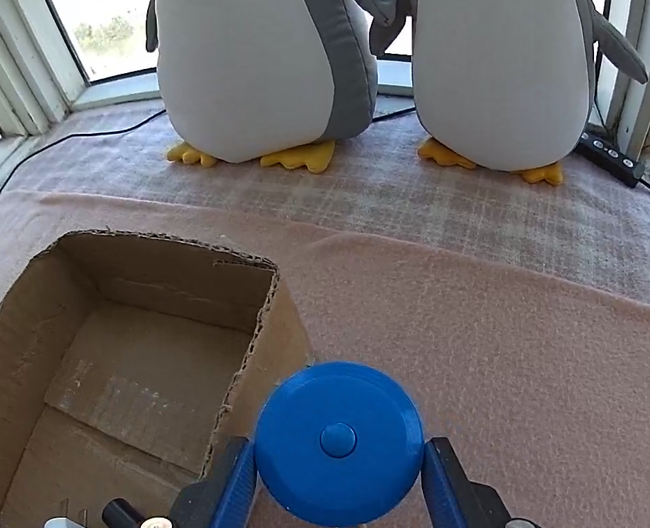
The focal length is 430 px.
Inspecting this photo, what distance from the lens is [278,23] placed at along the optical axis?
9.69 inches

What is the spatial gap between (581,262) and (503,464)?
134mm

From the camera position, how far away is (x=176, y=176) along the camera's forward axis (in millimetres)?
344

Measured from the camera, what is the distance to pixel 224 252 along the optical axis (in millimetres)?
174

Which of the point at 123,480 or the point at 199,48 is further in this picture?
the point at 199,48

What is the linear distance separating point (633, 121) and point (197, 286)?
32.7 cm

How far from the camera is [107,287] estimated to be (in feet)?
0.813

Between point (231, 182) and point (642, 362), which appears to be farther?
point (231, 182)

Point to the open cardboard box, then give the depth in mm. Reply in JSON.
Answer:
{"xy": [128, 369], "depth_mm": 216}

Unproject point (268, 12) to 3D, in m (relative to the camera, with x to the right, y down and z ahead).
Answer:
(-0.037, -0.165, 0.241)

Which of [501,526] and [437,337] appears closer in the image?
[501,526]

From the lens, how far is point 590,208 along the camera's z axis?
0.250m

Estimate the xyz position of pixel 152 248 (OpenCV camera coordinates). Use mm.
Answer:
(-84, -10, 197)

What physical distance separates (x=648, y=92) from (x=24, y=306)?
1.433 ft

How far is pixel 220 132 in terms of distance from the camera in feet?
1.017

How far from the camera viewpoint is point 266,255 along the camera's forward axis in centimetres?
26.0

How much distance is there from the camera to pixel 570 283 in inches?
8.29

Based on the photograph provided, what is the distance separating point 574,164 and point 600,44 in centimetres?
10.5

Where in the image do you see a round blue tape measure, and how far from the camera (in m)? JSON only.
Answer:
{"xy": [339, 436], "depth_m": 0.107}
